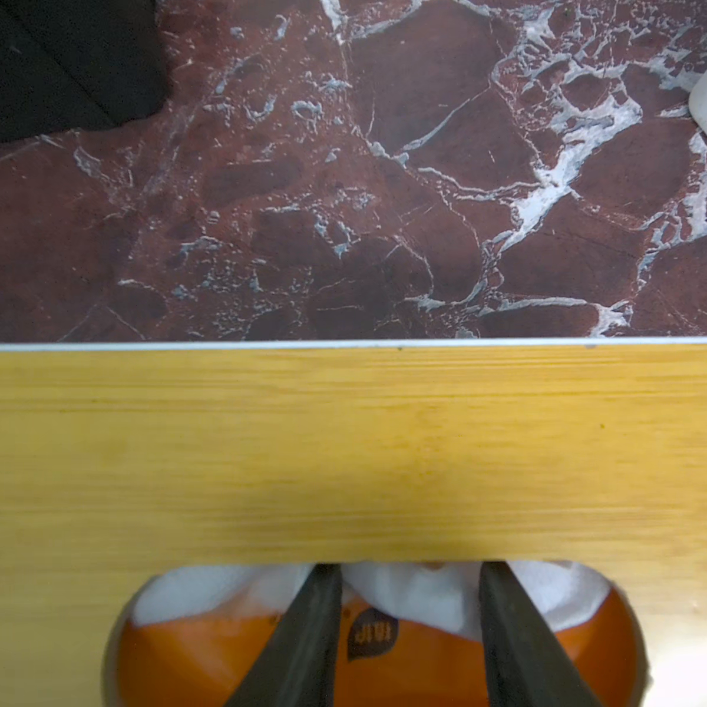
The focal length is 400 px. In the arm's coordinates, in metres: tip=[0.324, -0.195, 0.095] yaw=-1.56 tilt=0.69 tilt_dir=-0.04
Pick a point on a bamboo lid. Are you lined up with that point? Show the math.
Bamboo lid: pixel (370, 440)
Going straight down, the gripper lands at: (410, 576)
Offset right in the image ≈ -0.009 m
Offset up in the image ≈ 0.030 m
Image right, in the arm's axes = (cos(yaw), sin(yaw)) = (cos(-1.56), sin(-1.56)) = (0.011, -1.000)
Image up, in the arm's axes = (-sin(yaw), cos(yaw)) = (1.000, 0.011)
Move = offset right · image right + offset up · image up = -0.009 · (0.011, -1.000) + 0.030 · (1.000, 0.011) = (0.030, 0.009) m
New position = tip + move = (0.324, -0.195) + (0.030, 0.009) = (0.354, -0.186) m
Distance to move = √(0.030² + 0.009²) = 0.031 m
Lined up (within 0.02 m)? 0.031 ≥ 0.02, so no
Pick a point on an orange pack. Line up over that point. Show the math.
Orange pack: pixel (432, 667)
Going straight down, the gripper lands at: (410, 576)
Offset right in the image ≈ 0.006 m
Offset up in the image ≈ -0.020 m
Image right, in the arm's axes = (cos(yaw), sin(yaw)) = (cos(-1.56), sin(-1.56)) = (0.011, -1.000)
Image up, in the arm's axes = (-sin(yaw), cos(yaw)) = (1.000, 0.011)
Move = offset right · image right + offset up · image up = 0.006 · (0.011, -1.000) + (-0.020) · (1.000, 0.011) = (-0.020, -0.006) m
New position = tip + move = (0.324, -0.195) + (-0.020, -0.006) = (0.304, -0.201) m
Distance to move = √((-0.020)² + (-0.006)²) = 0.021 m
Lined up to begin with (within 0.02 m)? 0.021 ≥ 0.02, so no
